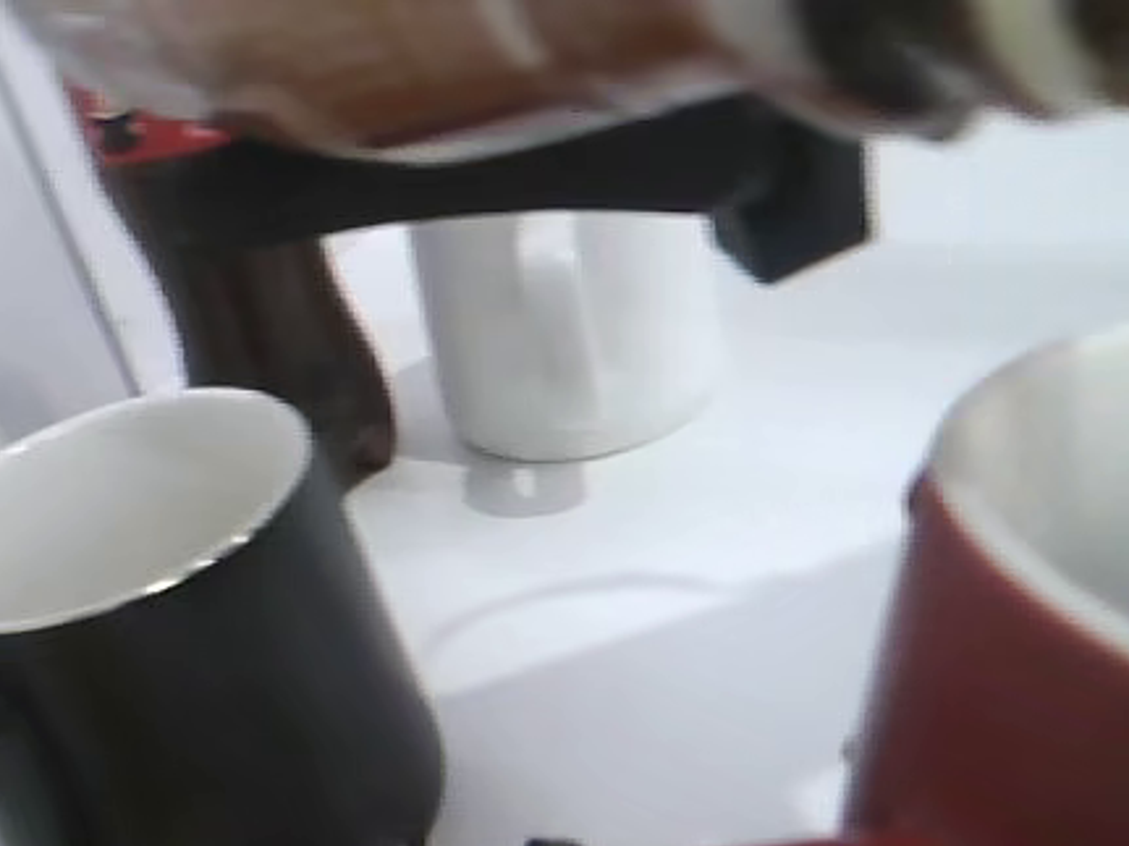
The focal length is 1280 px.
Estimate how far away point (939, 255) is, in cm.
39.7
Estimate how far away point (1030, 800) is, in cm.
6.9
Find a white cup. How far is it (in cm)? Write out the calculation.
Location: (577, 326)
Edge pixels: (436, 346), (721, 323)
Size in the image = sqrt((721 - 436)**2 + (346 - 323)**2) = 286 px
Real size ~ 7.7 cm
Depth = focal length * real size / size in the image = 1280 * 7.7 / 286 = 34.5 cm
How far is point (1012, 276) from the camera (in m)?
0.376
